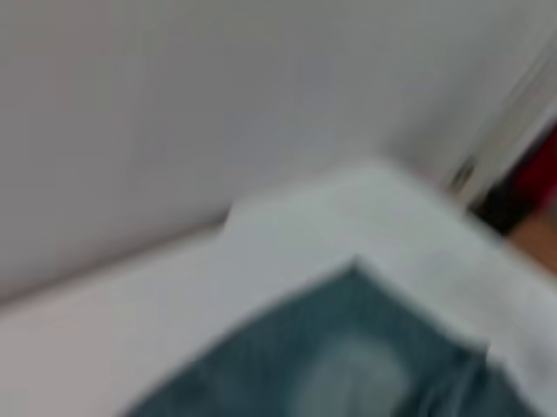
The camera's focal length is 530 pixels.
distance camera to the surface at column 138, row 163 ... 37.9 cm.
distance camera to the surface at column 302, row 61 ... 43.8 cm.
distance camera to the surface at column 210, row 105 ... 39.1 cm.
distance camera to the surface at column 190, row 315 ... 43.4 cm.
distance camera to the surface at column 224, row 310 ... 44.9 cm.
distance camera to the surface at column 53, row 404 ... 34.3 cm.
